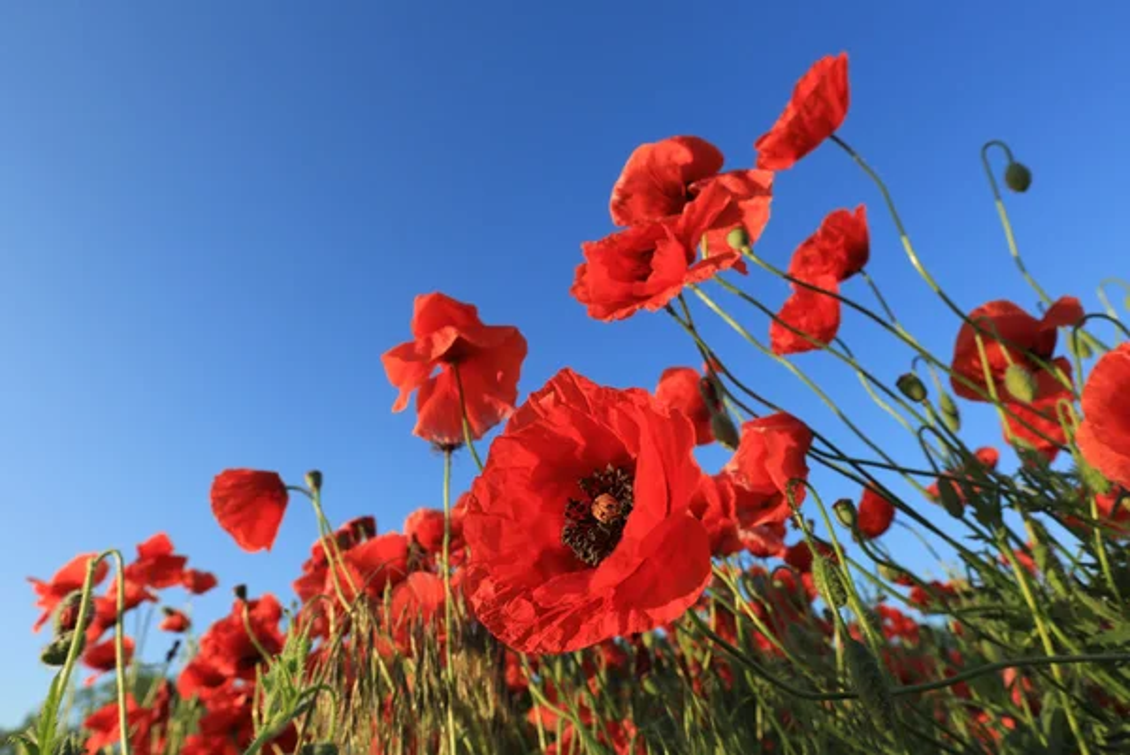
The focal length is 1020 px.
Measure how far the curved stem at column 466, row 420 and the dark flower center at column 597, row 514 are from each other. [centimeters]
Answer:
8.7 centimeters
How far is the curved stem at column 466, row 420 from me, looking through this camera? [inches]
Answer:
15.2 inches
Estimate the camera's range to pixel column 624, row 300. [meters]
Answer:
0.380 meters
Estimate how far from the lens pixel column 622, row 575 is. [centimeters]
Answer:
26.3 centimeters
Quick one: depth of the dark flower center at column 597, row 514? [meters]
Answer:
0.318 meters
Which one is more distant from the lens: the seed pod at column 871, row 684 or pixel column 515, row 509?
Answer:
pixel column 515, row 509
